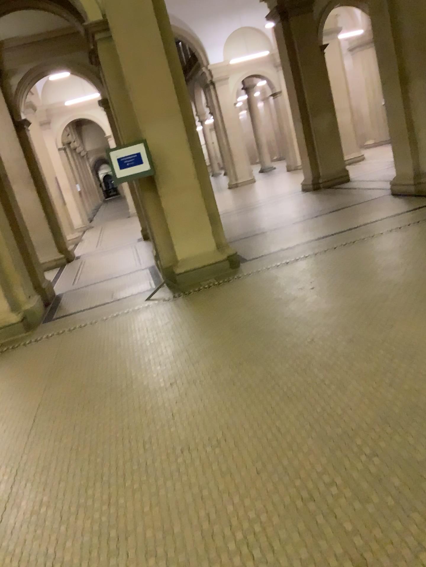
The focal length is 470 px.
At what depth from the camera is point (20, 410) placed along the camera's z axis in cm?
349

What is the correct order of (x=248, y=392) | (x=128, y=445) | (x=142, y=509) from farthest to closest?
(x=248, y=392)
(x=128, y=445)
(x=142, y=509)

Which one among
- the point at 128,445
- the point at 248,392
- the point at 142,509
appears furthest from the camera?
the point at 248,392

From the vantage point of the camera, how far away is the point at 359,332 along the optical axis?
3.30m

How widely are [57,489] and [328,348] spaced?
1866mm

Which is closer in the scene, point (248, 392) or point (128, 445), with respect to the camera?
point (128, 445)

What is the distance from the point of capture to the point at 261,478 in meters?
2.12

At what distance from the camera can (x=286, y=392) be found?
2.79 meters

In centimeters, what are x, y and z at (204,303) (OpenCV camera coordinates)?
(-8, 27, 492)

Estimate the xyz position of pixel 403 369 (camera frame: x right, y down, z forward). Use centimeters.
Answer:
(109, 53, 267)

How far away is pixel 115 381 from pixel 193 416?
39.8 inches

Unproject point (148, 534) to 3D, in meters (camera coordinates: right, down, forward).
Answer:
(-0.26, 1.08, 1.97)

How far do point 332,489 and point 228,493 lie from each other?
1.49 feet

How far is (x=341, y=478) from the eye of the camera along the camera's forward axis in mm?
1990

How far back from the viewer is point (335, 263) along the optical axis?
4.99m

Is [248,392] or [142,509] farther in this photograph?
[248,392]

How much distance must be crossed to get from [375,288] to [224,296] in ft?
5.13

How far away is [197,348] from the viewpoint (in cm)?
381

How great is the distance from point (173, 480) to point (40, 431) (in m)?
1.25

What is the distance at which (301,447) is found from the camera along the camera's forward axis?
7.40 feet

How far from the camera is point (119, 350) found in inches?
166

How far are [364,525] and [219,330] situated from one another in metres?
2.43
